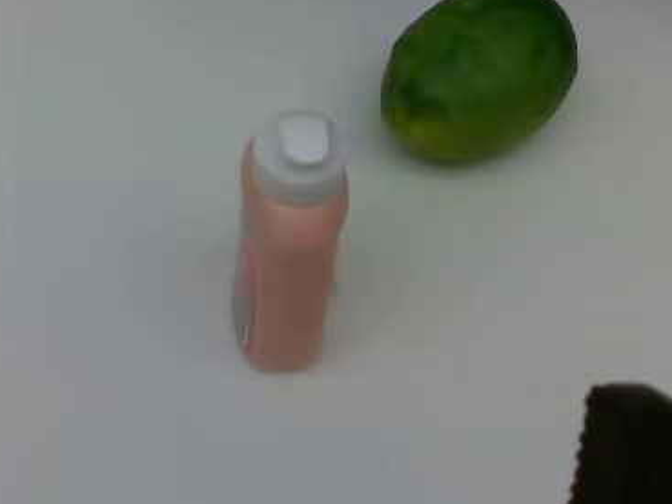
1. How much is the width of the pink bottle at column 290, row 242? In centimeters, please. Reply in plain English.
To grasp the pink bottle at column 290, row 242, the gripper must open about 3.2 cm.
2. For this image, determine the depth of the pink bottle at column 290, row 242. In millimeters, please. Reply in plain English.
Looking through the camera, the pink bottle at column 290, row 242 is about 330 mm away.
